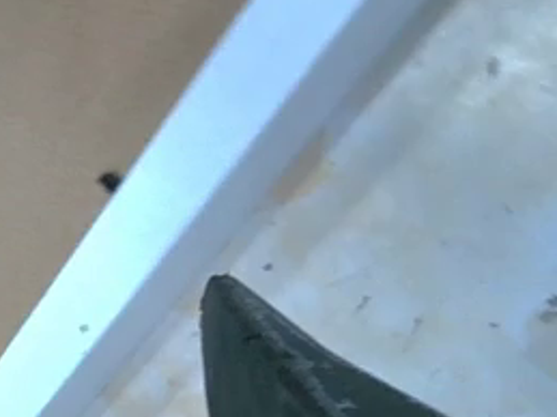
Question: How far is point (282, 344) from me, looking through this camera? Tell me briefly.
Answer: Approximately 115 mm.

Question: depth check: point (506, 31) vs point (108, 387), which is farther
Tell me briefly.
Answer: Point (108, 387) is farther.

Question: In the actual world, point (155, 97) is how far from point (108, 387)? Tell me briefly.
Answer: approx 91 mm

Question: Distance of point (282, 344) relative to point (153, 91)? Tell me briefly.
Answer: Roughly 92 mm.

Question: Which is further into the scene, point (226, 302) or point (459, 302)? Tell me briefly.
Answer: Point (459, 302).

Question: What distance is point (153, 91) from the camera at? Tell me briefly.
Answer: The depth is 193 mm.

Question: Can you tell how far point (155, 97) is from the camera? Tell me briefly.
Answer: Roughly 193 mm from the viewpoint.

